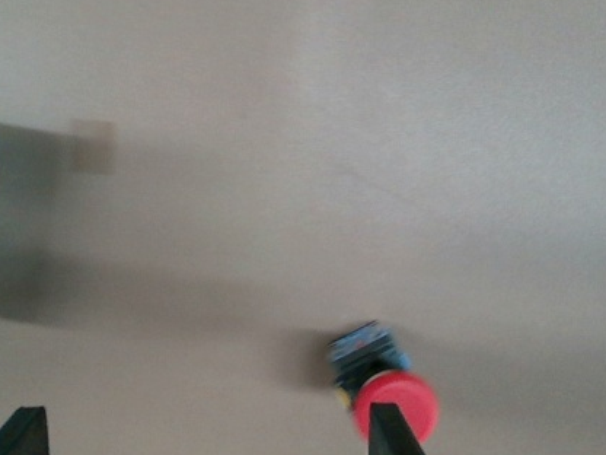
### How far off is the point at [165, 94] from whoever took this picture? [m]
0.302 m

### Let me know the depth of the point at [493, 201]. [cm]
33.5 cm

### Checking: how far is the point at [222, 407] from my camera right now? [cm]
33.5 cm

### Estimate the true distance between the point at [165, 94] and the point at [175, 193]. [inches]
2.2 in

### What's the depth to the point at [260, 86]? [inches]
12.1 in

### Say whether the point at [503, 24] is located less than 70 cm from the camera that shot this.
yes

